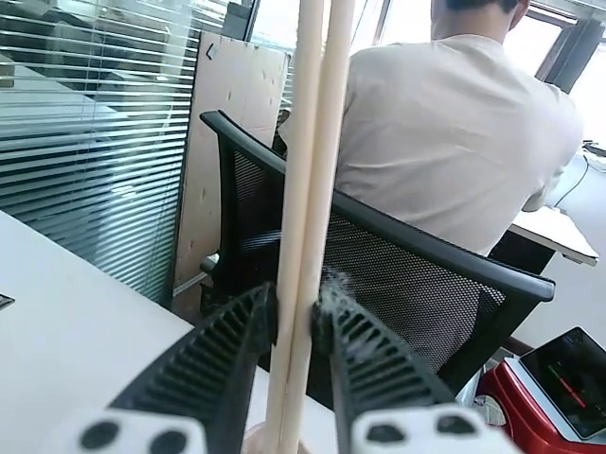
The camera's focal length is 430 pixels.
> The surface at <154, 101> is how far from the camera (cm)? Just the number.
104.5
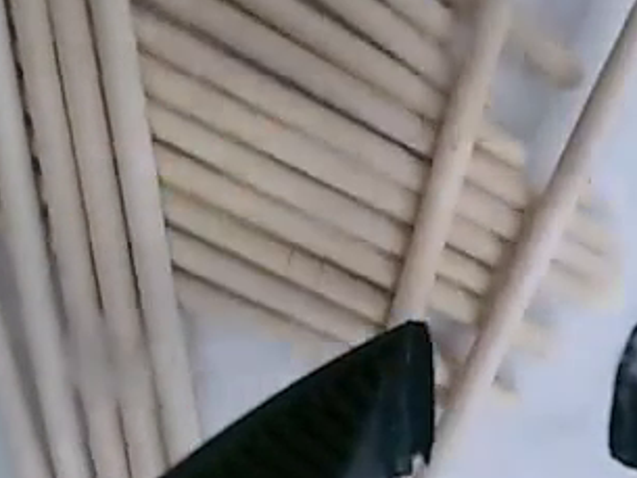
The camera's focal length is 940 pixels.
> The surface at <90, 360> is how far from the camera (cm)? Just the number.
16.7
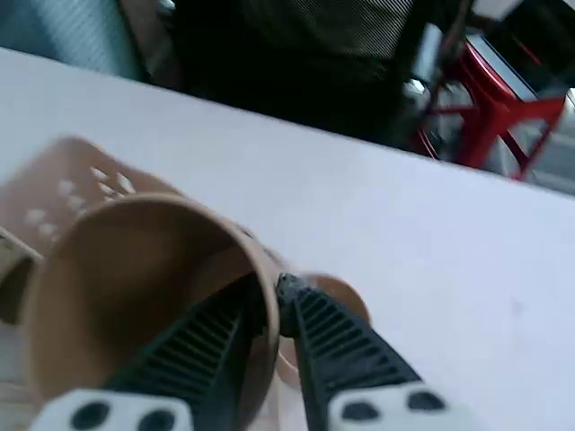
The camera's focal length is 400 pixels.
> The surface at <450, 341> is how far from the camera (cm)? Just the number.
36.9
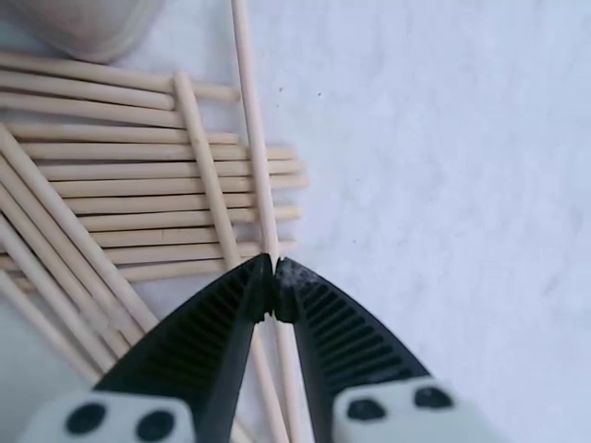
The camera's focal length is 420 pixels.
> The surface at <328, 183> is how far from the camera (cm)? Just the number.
16.0
